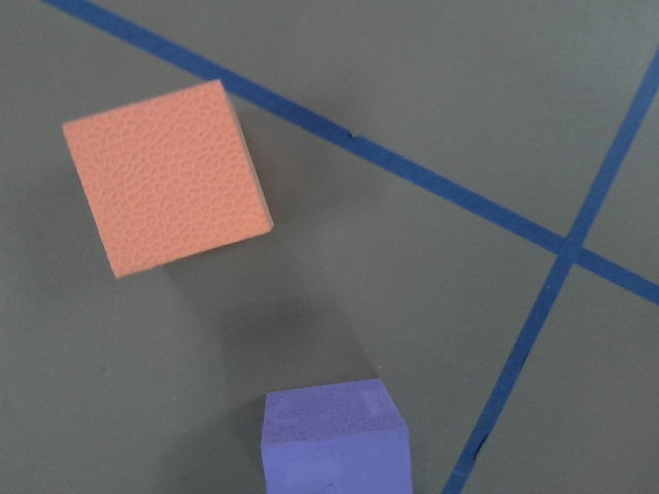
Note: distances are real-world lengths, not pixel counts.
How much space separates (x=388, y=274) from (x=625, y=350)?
0.456ft

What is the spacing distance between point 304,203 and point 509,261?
0.112 metres

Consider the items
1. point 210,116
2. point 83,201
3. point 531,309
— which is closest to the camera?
point 210,116

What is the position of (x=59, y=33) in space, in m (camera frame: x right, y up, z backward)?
(-0.127, 0.102, -0.224)

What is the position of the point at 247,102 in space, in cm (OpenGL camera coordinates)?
(-4.0, 7.2, -23.3)

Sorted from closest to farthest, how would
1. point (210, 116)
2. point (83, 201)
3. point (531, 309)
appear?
1. point (210, 116)
2. point (83, 201)
3. point (531, 309)

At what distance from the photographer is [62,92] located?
226 millimetres

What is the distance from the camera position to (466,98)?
24.1cm

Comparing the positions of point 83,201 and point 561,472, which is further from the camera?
point 561,472

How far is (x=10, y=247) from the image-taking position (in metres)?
0.231

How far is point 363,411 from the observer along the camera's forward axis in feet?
0.683

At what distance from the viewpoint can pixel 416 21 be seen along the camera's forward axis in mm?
236

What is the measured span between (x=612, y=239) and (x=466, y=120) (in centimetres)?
10.2

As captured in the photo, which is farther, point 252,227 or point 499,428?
point 499,428

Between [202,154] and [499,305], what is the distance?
0.170 metres

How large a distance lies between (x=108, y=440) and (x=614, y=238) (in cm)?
28.5

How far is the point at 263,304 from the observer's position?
24.3 centimetres

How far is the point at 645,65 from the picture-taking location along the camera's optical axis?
0.812 feet

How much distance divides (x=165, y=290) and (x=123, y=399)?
0.197 ft

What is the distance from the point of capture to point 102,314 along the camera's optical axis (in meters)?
0.237

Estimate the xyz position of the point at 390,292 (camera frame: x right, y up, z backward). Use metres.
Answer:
(0.032, -0.023, -0.247)

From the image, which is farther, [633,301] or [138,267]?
[633,301]

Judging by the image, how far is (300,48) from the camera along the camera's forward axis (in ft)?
0.764
